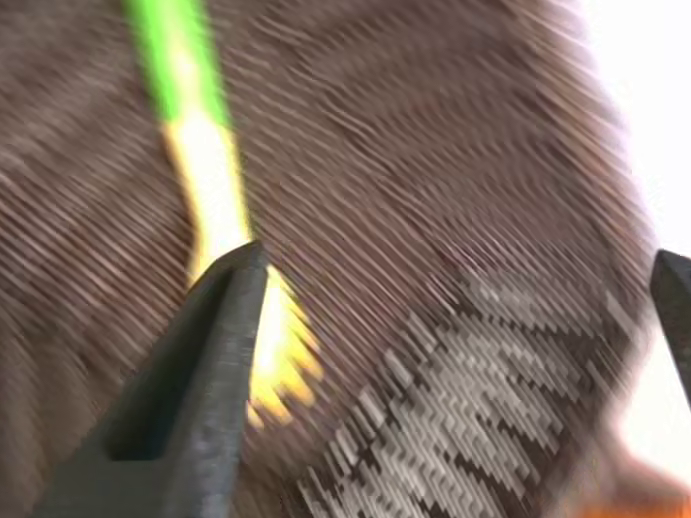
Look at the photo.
Which is the more distant of point (553, 390) and point (33, 94)? Format: JSON
=> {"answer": "point (553, 390)"}
distance point (63, 124) and point (558, 459)
Give it in centimeters. No need to be exact. Format: JSON
=> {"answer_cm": 22}
Which is the closer of the two, point (558, 459) or point (61, 179)? Format: JSON
=> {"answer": "point (61, 179)"}
Measure how much further back point (385, 514) is relative to point (63, 124). Give it in centimeters. No need to be exact. Format: JSON
=> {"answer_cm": 6}
Estimate the camera's range to point (153, 478). Give it in centimeters. No need to be exact. Format: JSON
=> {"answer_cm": 8}
How much is the distance from point (553, 390) to point (33, 94), in centimeters? No need to be exact. Format: JSON
=> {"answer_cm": 22}
